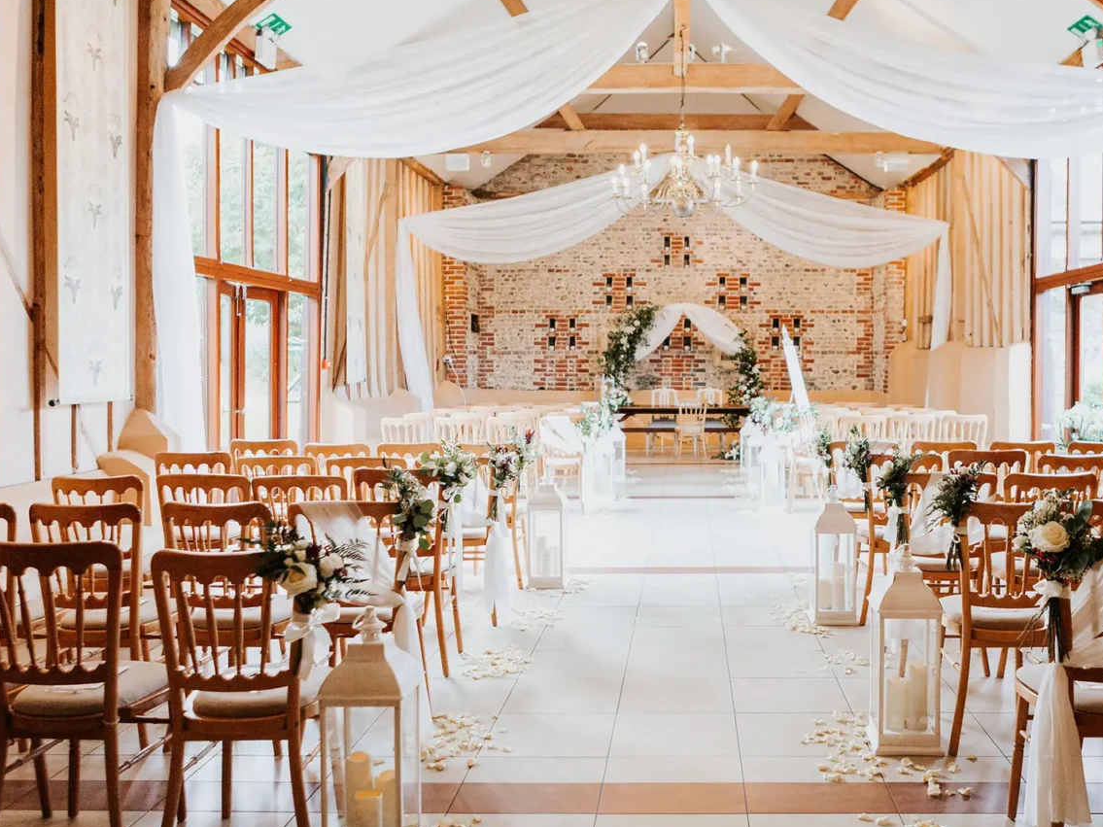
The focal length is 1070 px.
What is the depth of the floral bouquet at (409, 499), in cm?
388.1
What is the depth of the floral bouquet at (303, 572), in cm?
281.6
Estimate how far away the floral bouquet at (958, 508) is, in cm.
373.6
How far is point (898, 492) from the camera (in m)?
4.31
